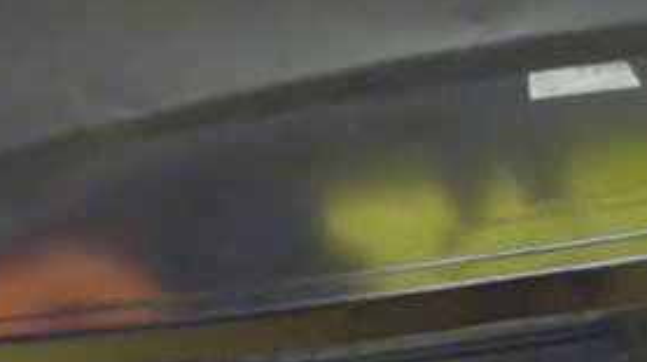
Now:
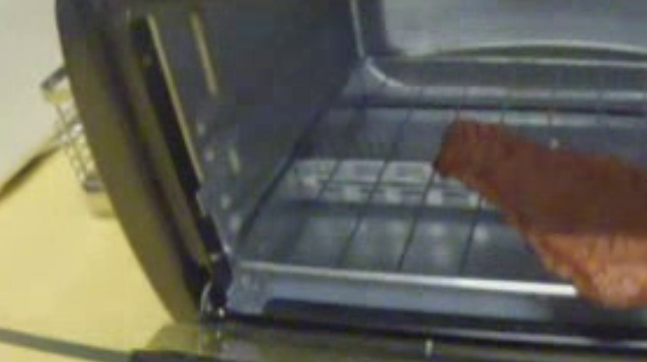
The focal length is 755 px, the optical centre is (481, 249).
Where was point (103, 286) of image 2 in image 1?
out of view
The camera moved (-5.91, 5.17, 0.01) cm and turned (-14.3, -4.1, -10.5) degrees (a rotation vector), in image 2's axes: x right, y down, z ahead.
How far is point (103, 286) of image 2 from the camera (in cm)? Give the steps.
Match in image 1: out of view, so can't triangulate
Estimated depth ~ 37.0 cm
